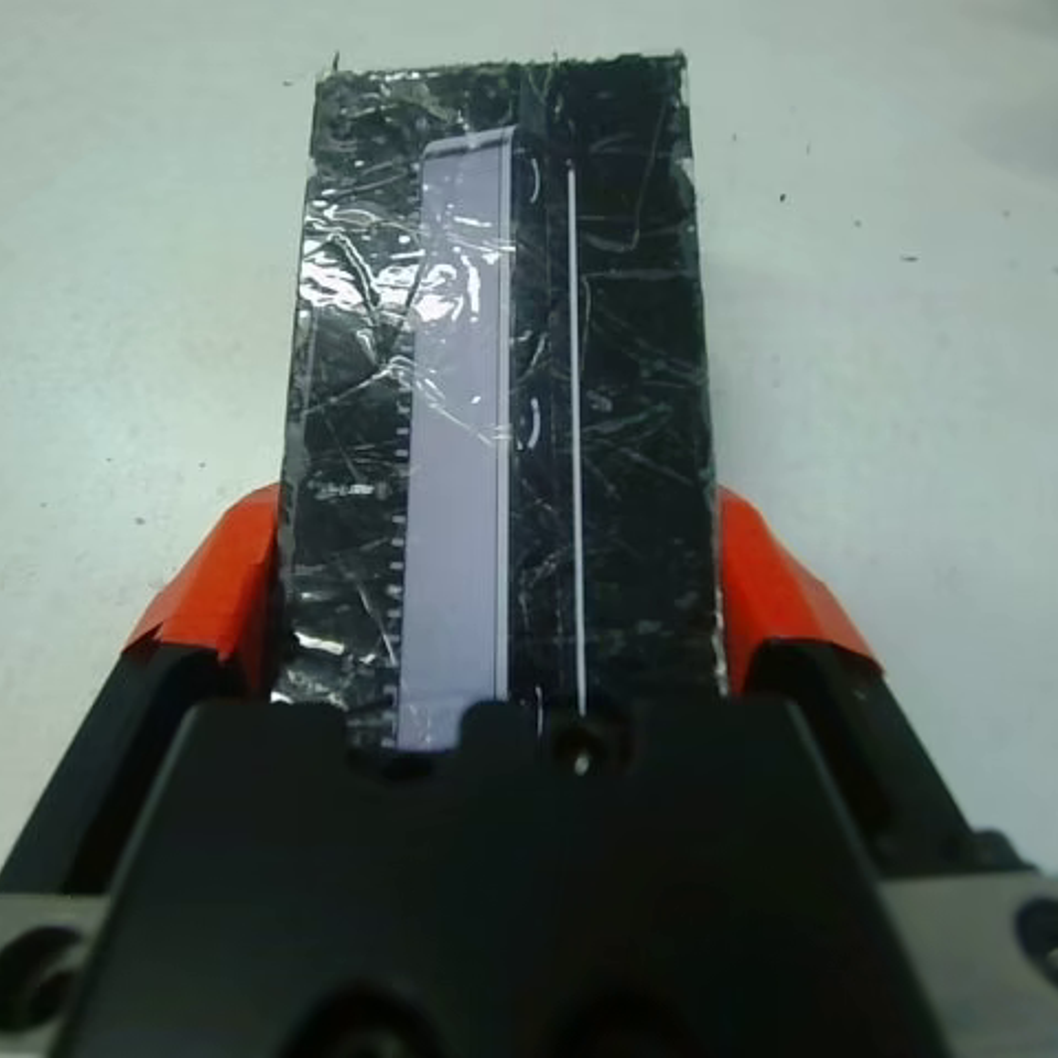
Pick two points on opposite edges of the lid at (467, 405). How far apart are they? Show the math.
Physical span ≈ 6.6 cm
Edges: (290, 415), (706, 393)
Span in the image = √((706 - 290)² + (415 - 393)²) = 417 px
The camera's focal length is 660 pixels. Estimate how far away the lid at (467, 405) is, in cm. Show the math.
Distance = focal length · physical span / span in the image = 660 · 6.6 / 417 = 10.4 cm
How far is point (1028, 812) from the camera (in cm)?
13.5
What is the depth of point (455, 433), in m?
0.103
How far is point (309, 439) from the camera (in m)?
0.105
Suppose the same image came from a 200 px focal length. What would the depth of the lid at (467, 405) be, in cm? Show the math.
Distance = focal length · physical span / span in the image = 200 · 6.6 / 417 = 3.2 cm
